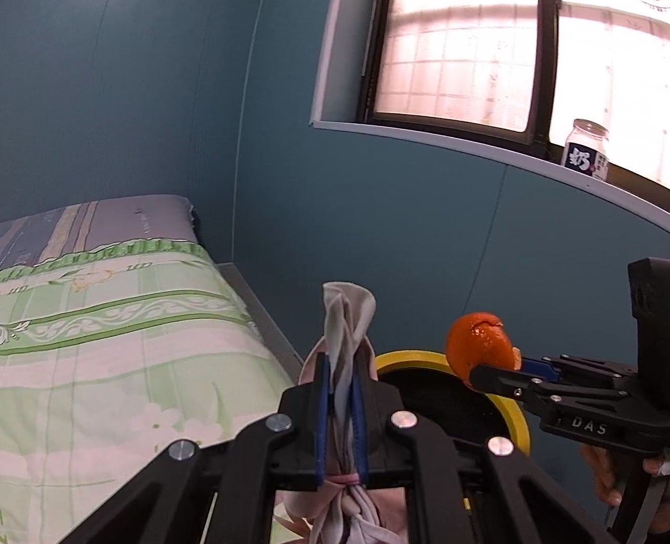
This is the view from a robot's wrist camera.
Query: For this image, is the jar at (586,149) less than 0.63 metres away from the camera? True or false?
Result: true
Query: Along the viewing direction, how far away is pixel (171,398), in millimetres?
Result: 346 millimetres
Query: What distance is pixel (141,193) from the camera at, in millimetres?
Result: 1395 millimetres
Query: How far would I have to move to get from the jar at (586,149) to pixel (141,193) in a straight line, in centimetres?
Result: 178.6 centimetres
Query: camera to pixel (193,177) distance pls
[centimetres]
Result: 152.7 centimetres
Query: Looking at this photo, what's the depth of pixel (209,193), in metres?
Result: 1.616 metres
